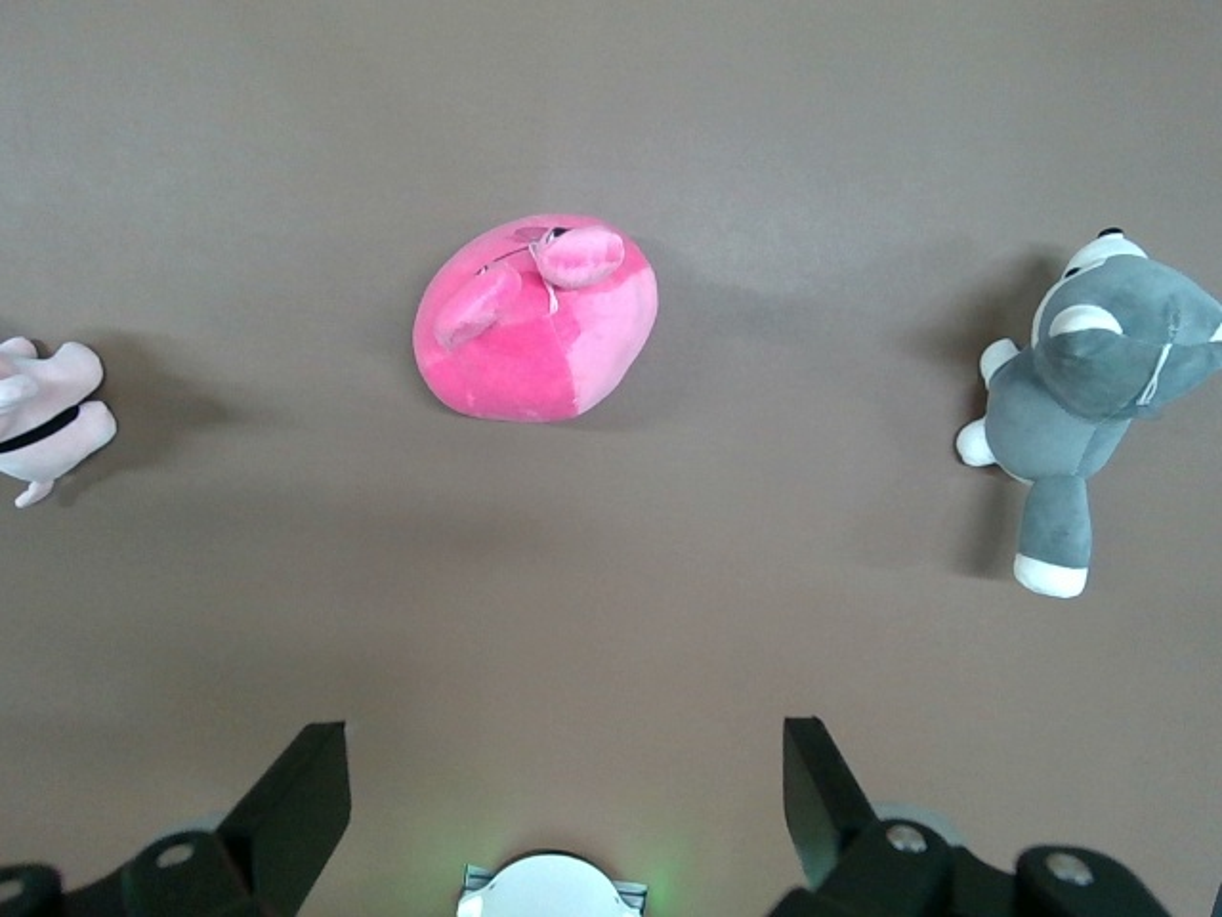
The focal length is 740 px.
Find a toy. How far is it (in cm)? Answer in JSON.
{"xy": [537, 316], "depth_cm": 47.4}
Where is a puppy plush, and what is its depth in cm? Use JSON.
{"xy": [52, 428], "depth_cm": 59.4}
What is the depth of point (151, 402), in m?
0.642
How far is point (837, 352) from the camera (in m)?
0.640
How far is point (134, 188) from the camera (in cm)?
60.7
